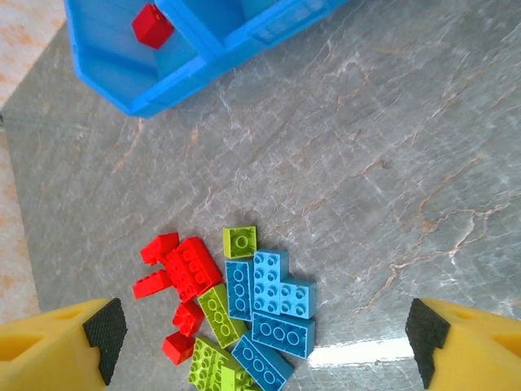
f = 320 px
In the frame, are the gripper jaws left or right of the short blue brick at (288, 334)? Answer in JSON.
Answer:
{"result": "left"}
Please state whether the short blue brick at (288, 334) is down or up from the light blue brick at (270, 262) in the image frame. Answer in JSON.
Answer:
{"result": "down"}
